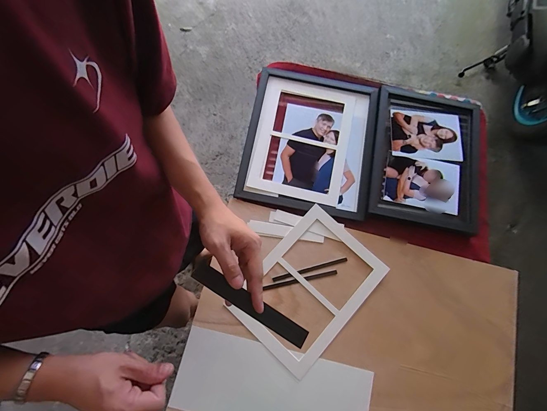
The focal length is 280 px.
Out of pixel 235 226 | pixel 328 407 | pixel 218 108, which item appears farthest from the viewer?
pixel 218 108

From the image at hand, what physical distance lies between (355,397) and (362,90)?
727 millimetres

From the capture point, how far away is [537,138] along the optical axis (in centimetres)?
143.5

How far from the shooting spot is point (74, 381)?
0.32m

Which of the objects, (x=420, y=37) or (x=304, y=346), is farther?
(x=420, y=37)

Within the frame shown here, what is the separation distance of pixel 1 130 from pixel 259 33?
184.6 centimetres

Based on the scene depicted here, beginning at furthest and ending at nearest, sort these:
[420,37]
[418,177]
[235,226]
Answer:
[420,37]
[418,177]
[235,226]

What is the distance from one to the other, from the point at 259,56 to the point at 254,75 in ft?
0.48

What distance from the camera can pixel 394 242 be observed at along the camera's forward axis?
0.65 meters

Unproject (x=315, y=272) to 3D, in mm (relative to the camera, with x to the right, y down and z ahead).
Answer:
(94, 151, 632)

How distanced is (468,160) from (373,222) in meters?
0.30

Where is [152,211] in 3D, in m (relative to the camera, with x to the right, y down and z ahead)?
(-0.172, 0.008, 0.398)

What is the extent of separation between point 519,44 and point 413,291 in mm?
1584

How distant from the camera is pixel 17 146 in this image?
0.20 meters

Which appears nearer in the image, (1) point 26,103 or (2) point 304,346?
(1) point 26,103

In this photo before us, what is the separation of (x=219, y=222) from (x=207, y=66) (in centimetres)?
154.1

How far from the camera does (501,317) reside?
0.63 metres

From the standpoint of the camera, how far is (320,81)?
750 millimetres

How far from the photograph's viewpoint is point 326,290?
624mm

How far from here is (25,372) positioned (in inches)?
12.30

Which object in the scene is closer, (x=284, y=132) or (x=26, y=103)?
(x=26, y=103)

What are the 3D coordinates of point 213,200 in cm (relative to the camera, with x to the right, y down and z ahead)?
(-8.4, -0.7, 38.8)

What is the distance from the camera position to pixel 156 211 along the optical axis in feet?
1.33
